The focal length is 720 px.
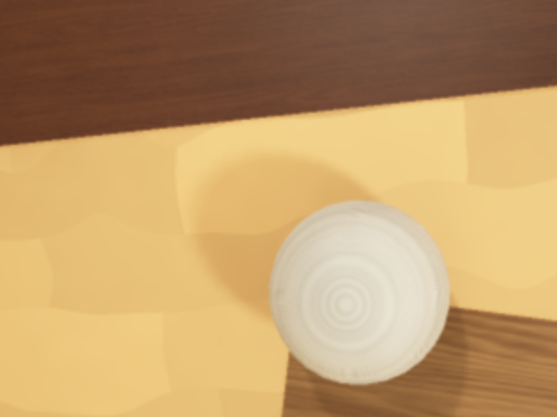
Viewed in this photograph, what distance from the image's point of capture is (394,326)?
23.7 cm

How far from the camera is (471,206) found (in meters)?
0.29

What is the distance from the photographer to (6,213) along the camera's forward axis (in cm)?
34.2

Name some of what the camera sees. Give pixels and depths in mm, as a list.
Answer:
- ball [359,292]: 236 mm

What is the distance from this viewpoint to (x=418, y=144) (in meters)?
0.29

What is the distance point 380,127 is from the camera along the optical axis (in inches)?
11.75

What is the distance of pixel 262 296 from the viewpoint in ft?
1.03
